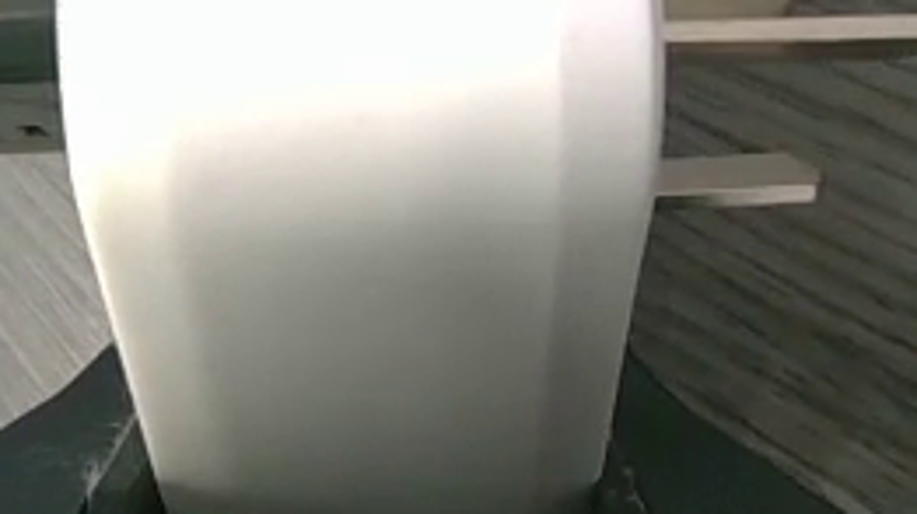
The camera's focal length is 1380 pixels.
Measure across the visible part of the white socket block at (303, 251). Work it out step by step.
Actual size: about 3.2 cm
Edge pixels: (97, 264), (645, 231)
Size in pixels = sqrt((645 - 97)^2 + (264 - 231)^2) = 549 px
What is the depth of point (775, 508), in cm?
8.8
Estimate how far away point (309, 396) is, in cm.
8.5
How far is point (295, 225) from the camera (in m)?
0.076
